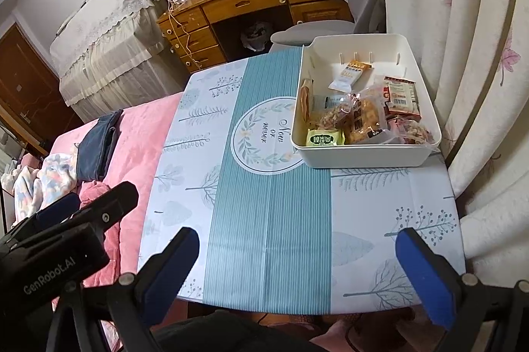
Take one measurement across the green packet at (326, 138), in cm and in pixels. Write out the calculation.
Real size ≈ 6.4 cm
Opposite edges: (306, 138), (344, 138)
Size in the image = 344 - 306 = 38 px
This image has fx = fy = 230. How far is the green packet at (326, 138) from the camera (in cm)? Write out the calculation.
Depth = focal length * real size / size in the image = 230 * 6.4 / 38 = 38.7 cm
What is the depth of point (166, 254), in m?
0.086
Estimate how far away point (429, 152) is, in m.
0.342
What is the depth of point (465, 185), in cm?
32.9
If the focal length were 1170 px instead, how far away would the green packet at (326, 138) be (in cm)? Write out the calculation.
Depth = focal length * real size / size in the image = 1170 * 6.4 / 38 = 197.1 cm
